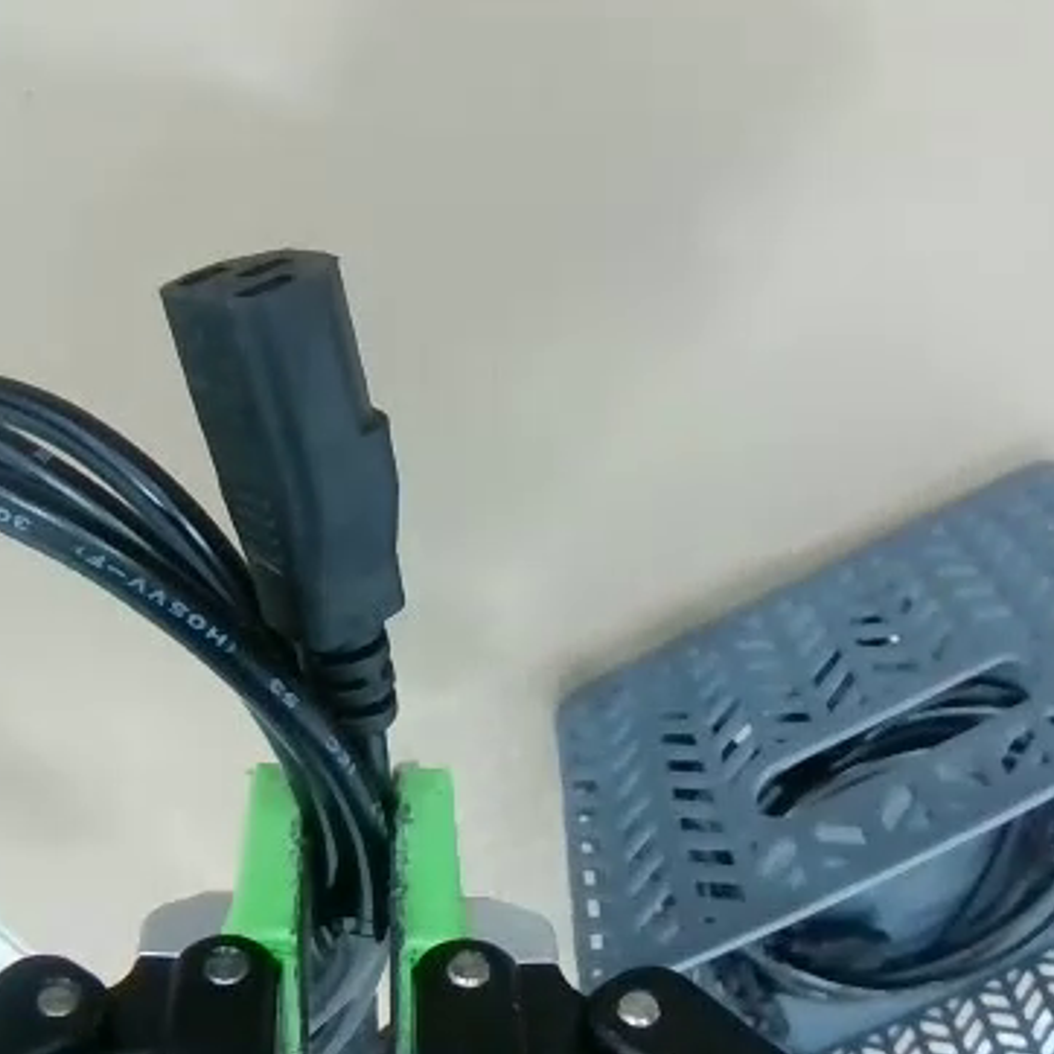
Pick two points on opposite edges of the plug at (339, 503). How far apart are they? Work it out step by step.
Real size ≈ 1.9 cm
Endpoints: (240, 535), (398, 485)
Size in pixels = √((398 − 240)² + (535 − 485)²) = 166 px
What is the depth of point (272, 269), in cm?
10.8
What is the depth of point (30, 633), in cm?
32.7
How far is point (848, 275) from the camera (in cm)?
28.6
